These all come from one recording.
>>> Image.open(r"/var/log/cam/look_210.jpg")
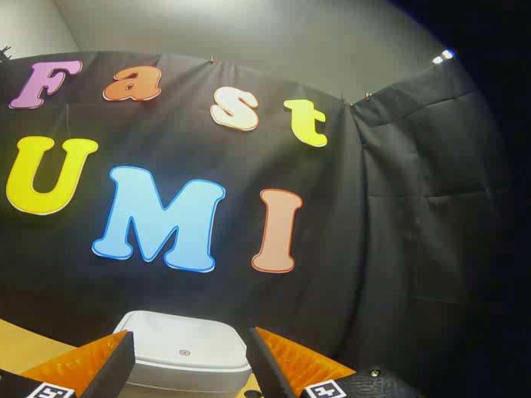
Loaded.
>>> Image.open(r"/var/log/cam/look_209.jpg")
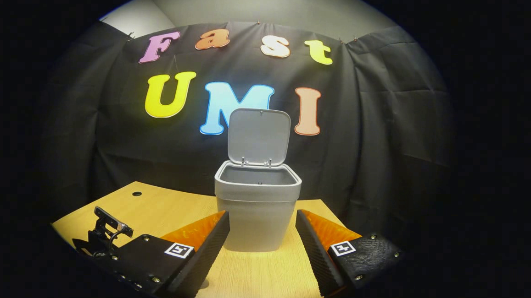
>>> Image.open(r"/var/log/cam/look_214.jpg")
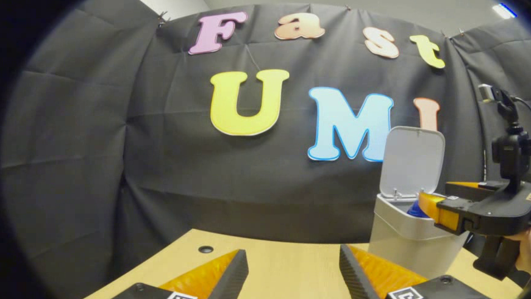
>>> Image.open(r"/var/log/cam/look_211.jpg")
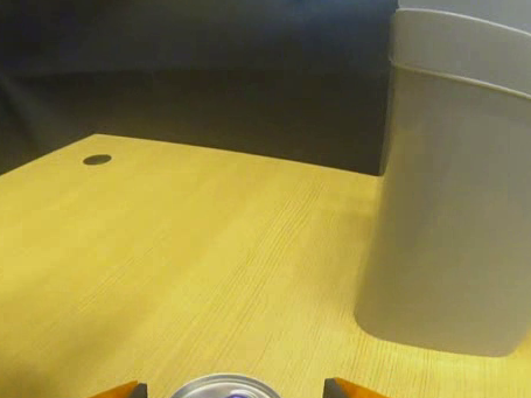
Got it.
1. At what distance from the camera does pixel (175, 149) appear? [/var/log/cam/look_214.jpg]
0.823 m
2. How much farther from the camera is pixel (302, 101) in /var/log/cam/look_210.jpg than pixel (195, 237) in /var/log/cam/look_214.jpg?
0.263 m
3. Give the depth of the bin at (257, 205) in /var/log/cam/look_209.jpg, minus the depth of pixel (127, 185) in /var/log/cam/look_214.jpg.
-0.580 m
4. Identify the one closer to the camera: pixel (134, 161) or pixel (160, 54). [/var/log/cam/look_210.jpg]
pixel (134, 161)
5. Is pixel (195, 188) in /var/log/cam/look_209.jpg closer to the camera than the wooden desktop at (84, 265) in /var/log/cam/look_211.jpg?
no
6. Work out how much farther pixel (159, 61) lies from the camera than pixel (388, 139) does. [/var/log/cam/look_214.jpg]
0.457 m
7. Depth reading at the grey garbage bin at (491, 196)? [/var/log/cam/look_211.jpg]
0.215 m
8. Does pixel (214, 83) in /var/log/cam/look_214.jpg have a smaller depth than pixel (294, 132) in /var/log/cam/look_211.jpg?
no
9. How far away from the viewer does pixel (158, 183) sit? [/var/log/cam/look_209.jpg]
0.624 m
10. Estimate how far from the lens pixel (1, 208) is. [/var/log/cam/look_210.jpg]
0.390 m
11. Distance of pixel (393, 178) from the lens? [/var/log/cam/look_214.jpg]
0.442 m
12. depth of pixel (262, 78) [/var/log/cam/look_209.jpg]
0.678 m
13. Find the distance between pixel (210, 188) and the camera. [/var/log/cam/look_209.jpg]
0.684 m
